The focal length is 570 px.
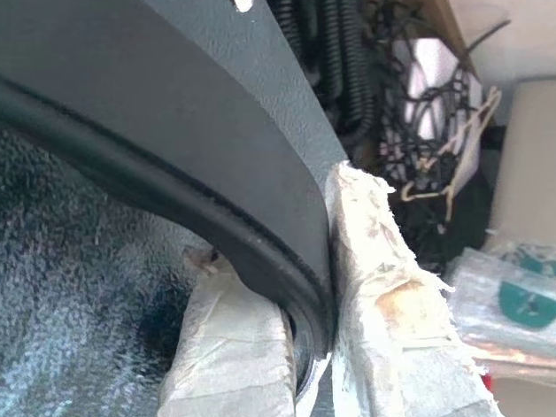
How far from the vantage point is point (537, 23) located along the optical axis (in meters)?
1.048

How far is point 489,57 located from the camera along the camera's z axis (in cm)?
115.5

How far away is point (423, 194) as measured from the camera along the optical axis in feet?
3.226

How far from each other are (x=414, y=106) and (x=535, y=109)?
33.8cm

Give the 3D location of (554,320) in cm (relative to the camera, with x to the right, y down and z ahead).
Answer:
(40.2, 16.4, 84.9)

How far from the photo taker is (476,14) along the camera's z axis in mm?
1060

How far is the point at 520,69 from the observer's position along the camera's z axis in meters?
1.158

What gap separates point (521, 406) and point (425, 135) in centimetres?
46.8

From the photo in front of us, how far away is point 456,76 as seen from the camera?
108.0cm

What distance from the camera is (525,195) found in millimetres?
1094

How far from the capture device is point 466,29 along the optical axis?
1101 millimetres

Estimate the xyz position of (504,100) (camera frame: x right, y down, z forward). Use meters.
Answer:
(0.468, -0.224, 1.214)

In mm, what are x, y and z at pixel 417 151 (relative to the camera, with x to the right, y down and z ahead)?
(227, -92, 953)

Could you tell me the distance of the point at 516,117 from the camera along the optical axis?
1.163 metres

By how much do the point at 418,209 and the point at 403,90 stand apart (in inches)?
7.83
